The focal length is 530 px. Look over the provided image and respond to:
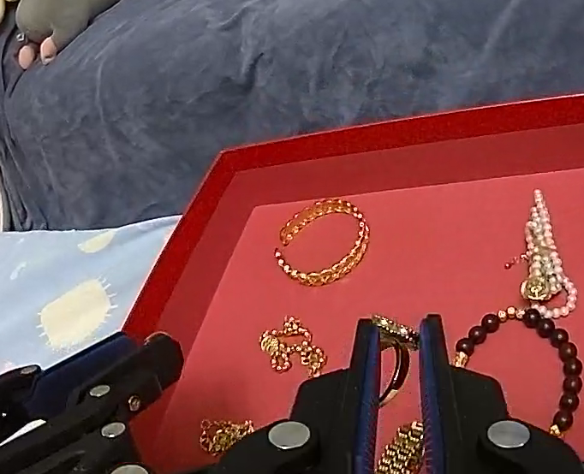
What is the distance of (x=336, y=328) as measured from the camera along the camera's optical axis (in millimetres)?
263

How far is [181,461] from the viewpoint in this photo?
0.243 m

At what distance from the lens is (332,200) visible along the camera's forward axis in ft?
1.070

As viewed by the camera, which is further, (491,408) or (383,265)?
(383,265)

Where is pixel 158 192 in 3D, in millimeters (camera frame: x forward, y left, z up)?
(990, 257, 82)

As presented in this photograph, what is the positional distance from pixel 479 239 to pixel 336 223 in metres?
0.089

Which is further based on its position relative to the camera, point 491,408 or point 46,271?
point 46,271

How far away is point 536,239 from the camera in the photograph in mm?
226

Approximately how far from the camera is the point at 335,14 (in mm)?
668

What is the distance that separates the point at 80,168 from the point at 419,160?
923mm

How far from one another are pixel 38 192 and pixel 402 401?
1.165 m

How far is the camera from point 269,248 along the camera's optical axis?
1.073 ft

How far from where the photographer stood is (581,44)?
53.5 cm

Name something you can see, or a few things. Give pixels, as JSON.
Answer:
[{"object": "gold ring", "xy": [394, 354]}]

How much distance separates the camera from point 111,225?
110.7 centimetres

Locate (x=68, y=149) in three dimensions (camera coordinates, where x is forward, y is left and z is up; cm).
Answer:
(102.6, 47.3, 17.1)

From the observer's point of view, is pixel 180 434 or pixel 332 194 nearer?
pixel 180 434

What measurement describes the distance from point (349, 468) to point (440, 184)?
245 millimetres
